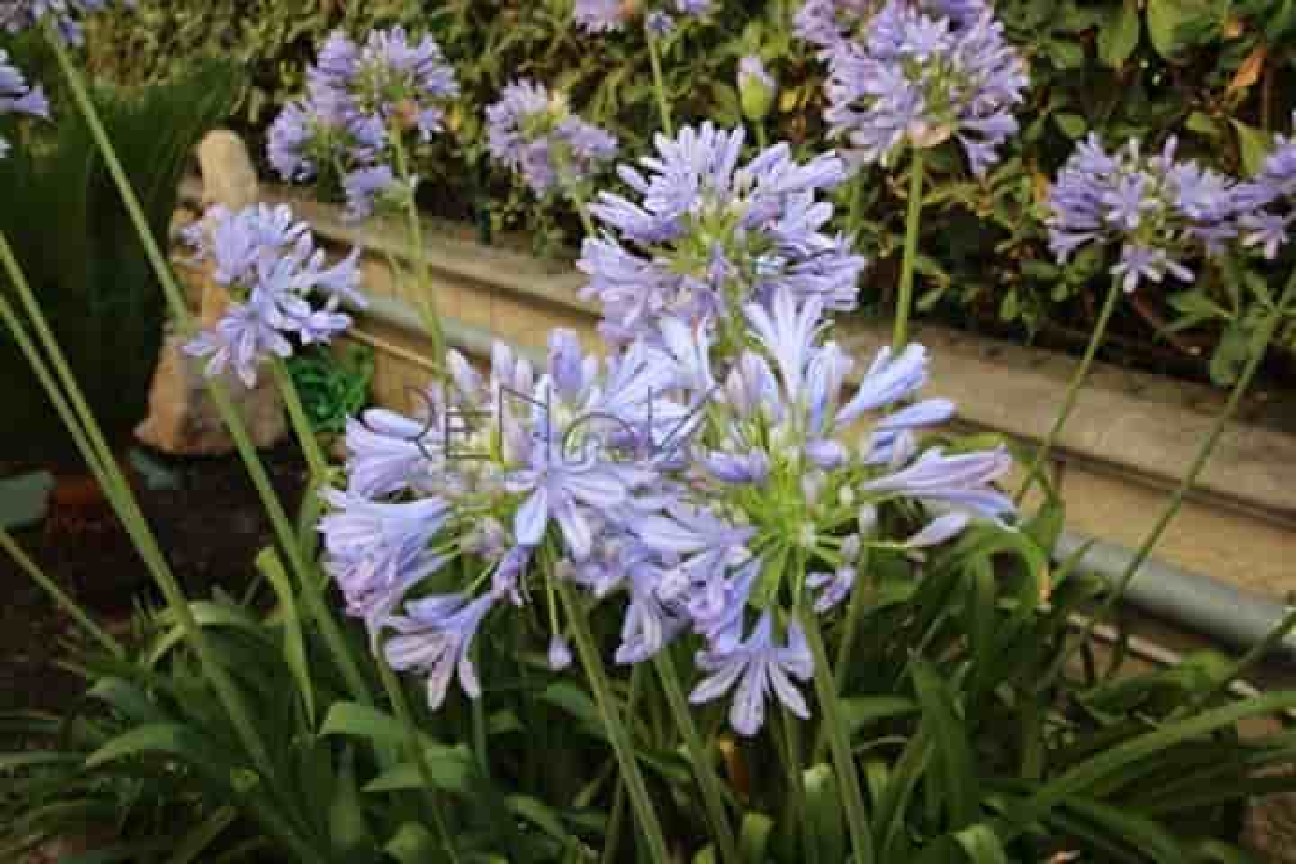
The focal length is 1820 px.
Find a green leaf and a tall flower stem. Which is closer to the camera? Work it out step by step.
Green leaf: at (290, 629), depth ≈ 126.4 cm
Tall flower stem: at (213, 382), depth ≈ 110.4 cm
Comparison: 110.4 < 126.4
Closer: tall flower stem
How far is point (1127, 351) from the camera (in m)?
1.823
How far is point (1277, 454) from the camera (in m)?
1.564
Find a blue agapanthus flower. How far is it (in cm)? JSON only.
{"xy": [796, 495], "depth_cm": 82.6}
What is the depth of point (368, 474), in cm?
81.9
